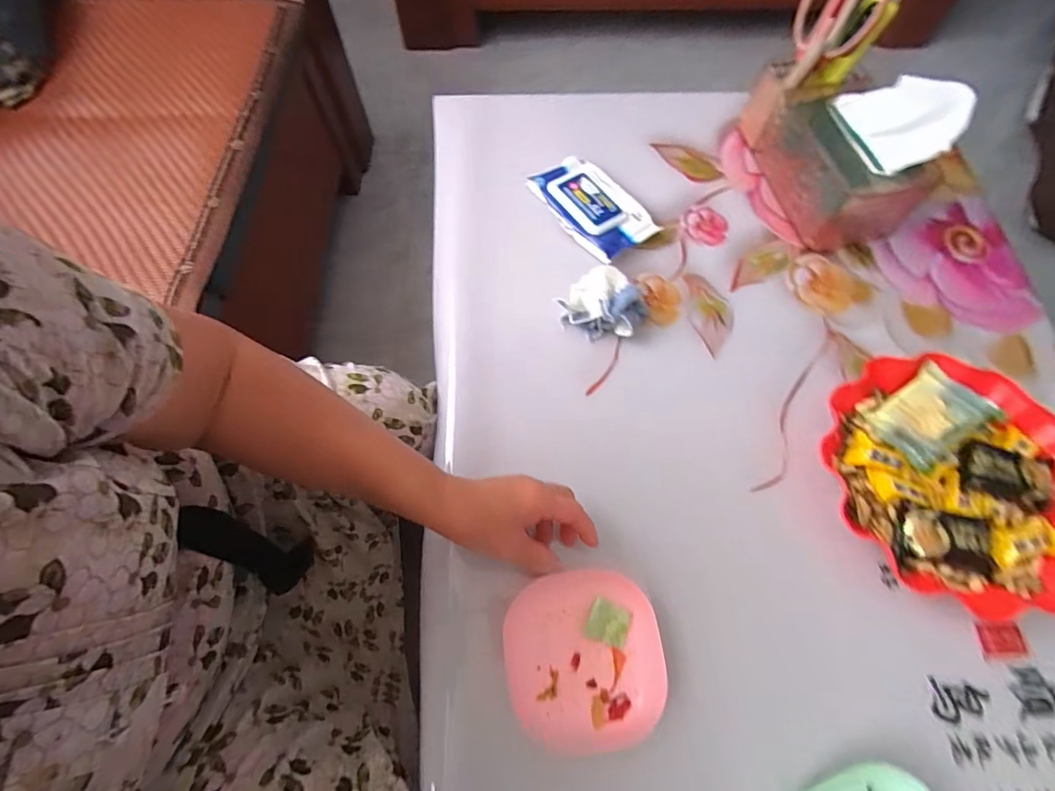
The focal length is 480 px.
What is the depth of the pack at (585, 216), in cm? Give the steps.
Endpoints: (551, 167), (632, 248)
Actual size ≈ 14.1 cm
Size in pixels = √((632 − 551)² + (248 − 167)²) = 115 px
Distance from the camera = focal length × actual size ÷ size in pixels = 480 × 14.1 ÷ 115 = 58.9 cm
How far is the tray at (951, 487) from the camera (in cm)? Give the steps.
Endpoints: (936, 354), (936, 596)
Actual size ≈ 22.7 cm
Size in pixels = 596 − 354 = 242 px
Distance from the camera = focal length × actual size ÷ size in pixels = 480 × 22.7 ÷ 242 = 45.0 cm
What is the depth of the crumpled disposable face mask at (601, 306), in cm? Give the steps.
Endpoints: (556, 303), (644, 303)
Actual size ≈ 9.6 cm
Size in pixels = 644 − 556 = 88 px
Distance from the camera = focal length × actual size ÷ size in pixels = 480 × 9.6 ÷ 88 = 52.4 cm
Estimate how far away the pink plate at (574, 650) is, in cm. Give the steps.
Endpoints: (585, 569), (585, 754)
Actual size ≈ 15.5 cm
Size in pixels = 754 − 569 = 185 px
Distance from the camera = focal length × actual size ÷ size in pixels = 480 × 15.5 ÷ 185 = 40.2 cm
